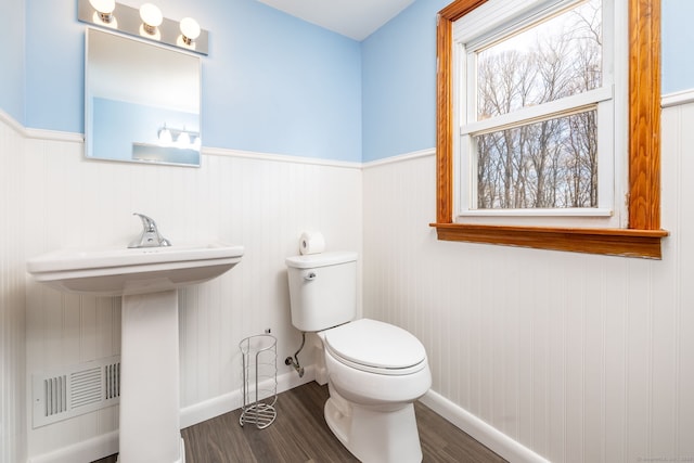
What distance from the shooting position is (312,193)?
184 cm

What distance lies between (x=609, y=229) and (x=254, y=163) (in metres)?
1.56

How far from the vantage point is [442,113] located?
149 centimetres

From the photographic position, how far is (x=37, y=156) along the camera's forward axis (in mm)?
1152

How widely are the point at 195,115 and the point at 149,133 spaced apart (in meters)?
0.22

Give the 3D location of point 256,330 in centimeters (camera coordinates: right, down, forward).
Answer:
(-50, 55, 166)

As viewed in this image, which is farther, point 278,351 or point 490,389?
point 278,351

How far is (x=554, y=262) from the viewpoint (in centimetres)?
113

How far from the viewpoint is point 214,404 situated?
1.52m

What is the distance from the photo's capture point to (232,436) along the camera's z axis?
1391 mm

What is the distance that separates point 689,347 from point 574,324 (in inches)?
10.9

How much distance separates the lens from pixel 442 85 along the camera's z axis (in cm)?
148

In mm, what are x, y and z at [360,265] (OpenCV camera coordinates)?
(93, 231, 2055)

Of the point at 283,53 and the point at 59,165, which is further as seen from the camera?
the point at 283,53

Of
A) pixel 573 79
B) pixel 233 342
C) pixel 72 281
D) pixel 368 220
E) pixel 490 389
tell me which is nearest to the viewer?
pixel 72 281

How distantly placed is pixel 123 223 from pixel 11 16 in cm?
78

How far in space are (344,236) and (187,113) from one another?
1.11 metres

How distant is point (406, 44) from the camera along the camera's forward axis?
170cm

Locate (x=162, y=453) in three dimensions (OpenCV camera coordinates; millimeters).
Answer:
(-706, 849, 1141)

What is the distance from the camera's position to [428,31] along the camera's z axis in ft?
5.14

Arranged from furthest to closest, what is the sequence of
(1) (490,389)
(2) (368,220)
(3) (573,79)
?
(2) (368,220) → (1) (490,389) → (3) (573,79)

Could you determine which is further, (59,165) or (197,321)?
(197,321)

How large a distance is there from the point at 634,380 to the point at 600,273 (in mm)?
341
